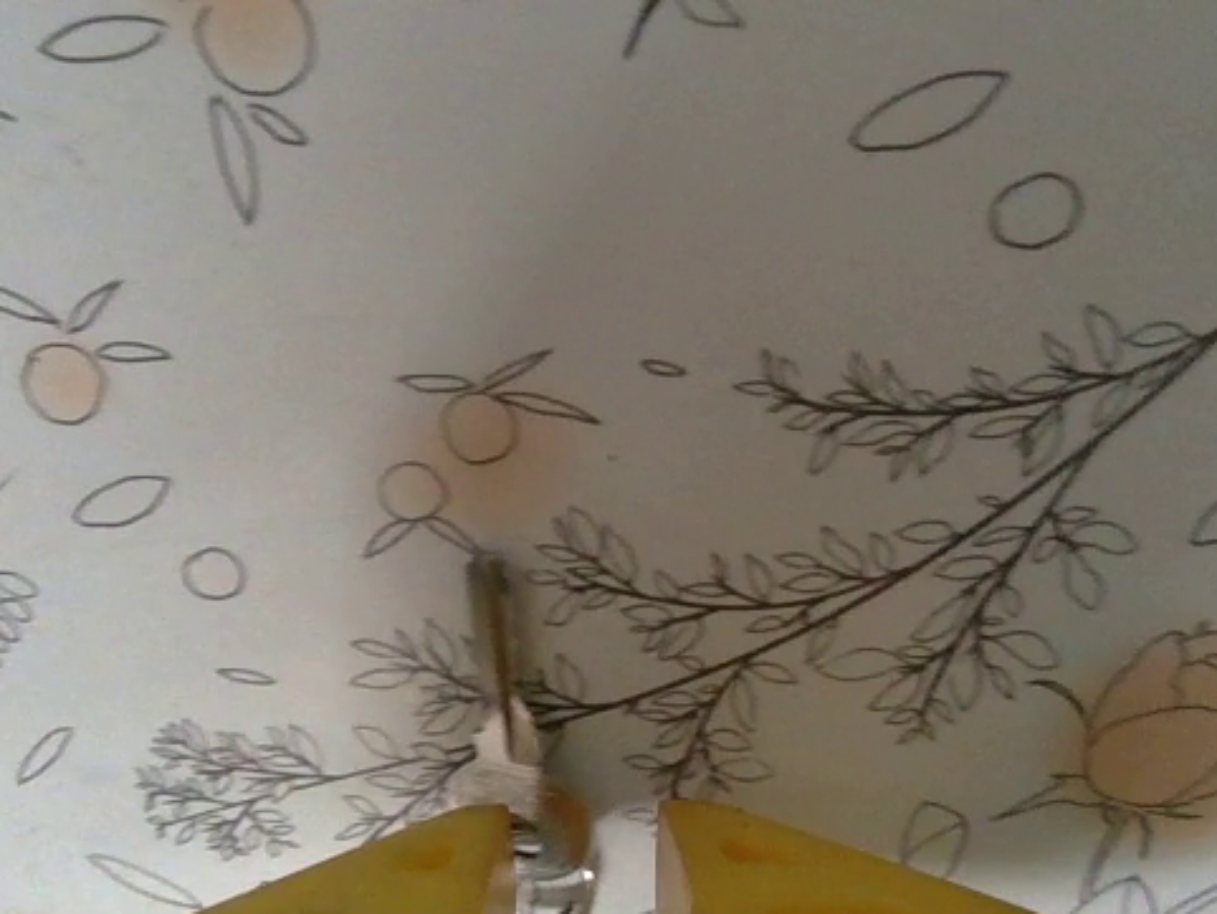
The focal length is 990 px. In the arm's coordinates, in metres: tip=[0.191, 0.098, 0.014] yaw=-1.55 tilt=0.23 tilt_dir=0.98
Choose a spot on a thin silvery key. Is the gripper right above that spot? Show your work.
Thin silvery key: pixel (507, 768)
Going straight down, the gripper lands at: (595, 819)
Gap right in the image: about -0.009 m
Gap up in the image: about 0.005 m
Image right, in the arm's axes = (cos(yaw), sin(yaw)) = (cos(-1.55), sin(-1.55)) = (0.021, -1.000)
Image up, in the arm's axes = (-sin(yaw), cos(yaw)) = (1.000, 0.021)
Move = gap right * image right + gap up * image up = -0.009 * (0.021, -1.000) + 0.005 * (1.000, 0.021) = (0.005, 0.009) m
Target = tip + move = (0.191, 0.098) + (0.005, 0.009) = (0.196, 0.107) m
Distance to move = sqrt(0.005^2 + 0.009^2) = 0.010 m
Lined up (within 0.02 m)? 0.010 < 0.02, so yes
